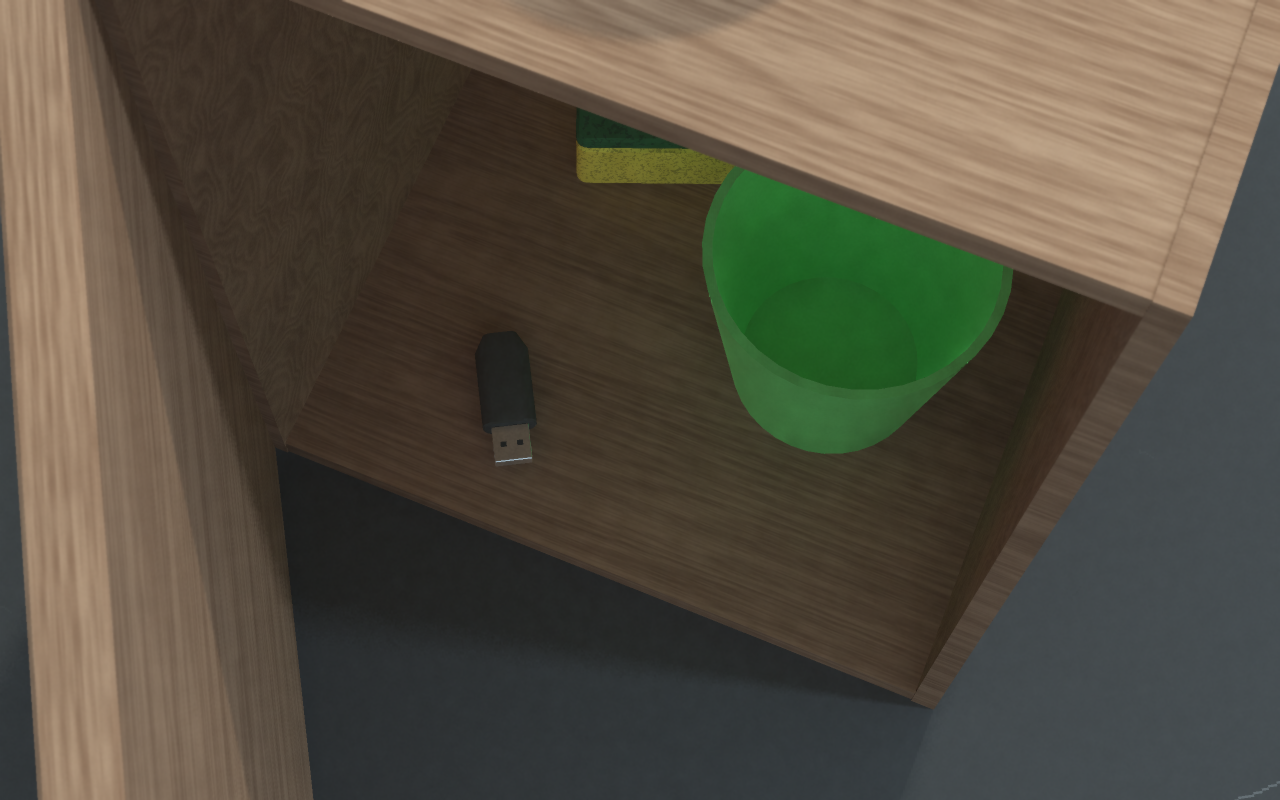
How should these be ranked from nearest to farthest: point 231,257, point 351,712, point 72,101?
point 72,101 → point 231,257 → point 351,712

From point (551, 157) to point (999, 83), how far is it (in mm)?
346

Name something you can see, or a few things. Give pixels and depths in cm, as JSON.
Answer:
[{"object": "plug", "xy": [506, 396], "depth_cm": 68.9}]

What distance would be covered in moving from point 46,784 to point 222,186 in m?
0.229

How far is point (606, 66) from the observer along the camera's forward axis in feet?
1.312

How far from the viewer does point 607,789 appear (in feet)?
2.173

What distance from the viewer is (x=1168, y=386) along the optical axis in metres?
0.714

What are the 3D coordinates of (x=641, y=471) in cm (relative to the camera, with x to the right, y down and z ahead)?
(0.0, 2.3, 69.2)

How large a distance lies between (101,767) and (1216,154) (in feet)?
0.736

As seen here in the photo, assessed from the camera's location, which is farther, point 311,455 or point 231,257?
point 311,455

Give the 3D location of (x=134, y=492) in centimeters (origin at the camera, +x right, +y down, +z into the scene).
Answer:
(-9.5, 1.7, 40.3)

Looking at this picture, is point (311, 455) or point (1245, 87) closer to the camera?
point (1245, 87)

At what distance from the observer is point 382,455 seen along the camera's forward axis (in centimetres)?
69.2

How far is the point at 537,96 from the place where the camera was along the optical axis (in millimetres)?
740

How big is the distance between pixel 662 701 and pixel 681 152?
178mm

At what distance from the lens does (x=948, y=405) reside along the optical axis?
0.702 meters

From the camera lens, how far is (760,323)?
27.82 inches

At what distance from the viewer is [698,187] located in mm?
729
